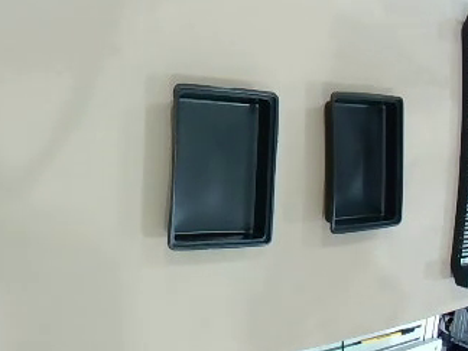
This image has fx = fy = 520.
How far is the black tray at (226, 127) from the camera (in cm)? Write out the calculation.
Physical size ≈ 12.7 cm
Edges: (172, 166), (273, 171)
Apparent size = √((273 - 172)² + (171 - 166)²) = 101 px
Distance from the camera = focal length · physical size / apparent size = 520 · 12.7 / 101 = 65.4 cm
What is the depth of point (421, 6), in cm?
71.2
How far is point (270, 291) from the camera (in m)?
0.693
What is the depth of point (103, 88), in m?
0.565
